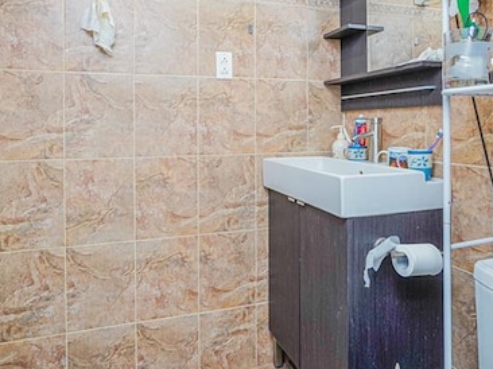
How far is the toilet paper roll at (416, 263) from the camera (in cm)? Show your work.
Edge pixels: (391, 261), (443, 258)
True size: about 14.6 cm
Size in the image = sqrt((443 - 391)^2 + (261 - 258)^2) = 52 px
Focal length: about 400 px
Depth = focal length * true size / size in the image = 400 * 14.6 / 52 = 112.3 cm
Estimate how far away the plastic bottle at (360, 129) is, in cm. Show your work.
Edge pixels: (362, 115), (358, 146)
True size: about 14.1 cm
Size in the image = sqrt((362 - 358)^2 + (146 - 115)^2) = 31 px
Depth = focal length * true size / size in the image = 400 * 14.1 / 31 = 181.9 cm
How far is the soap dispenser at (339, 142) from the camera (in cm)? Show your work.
Edge pixels: (343, 126), (339, 159)
True size: about 15.8 cm
Size in the image = sqrt((343 - 339)^2 + (159 - 126)^2) = 33 px
Depth = focal length * true size / size in the image = 400 * 15.8 / 33 = 191.5 cm
